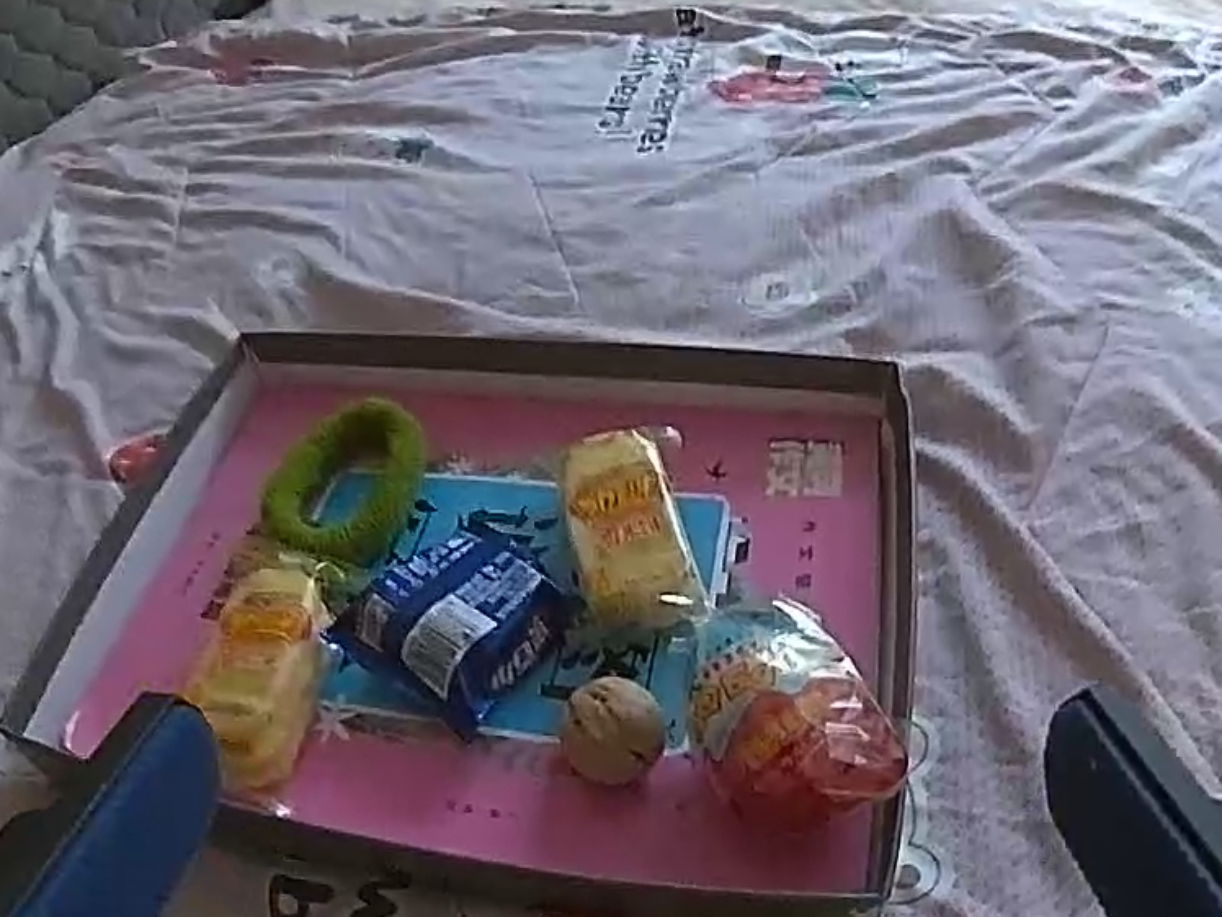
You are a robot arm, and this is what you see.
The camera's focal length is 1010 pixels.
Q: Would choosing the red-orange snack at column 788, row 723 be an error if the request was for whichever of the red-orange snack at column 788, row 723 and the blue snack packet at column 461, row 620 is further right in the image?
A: no
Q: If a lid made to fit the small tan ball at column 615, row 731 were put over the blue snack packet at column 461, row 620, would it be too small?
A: yes
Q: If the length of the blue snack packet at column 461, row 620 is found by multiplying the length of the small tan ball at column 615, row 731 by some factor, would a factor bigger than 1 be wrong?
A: no
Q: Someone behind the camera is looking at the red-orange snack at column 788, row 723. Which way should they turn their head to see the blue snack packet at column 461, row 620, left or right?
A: left
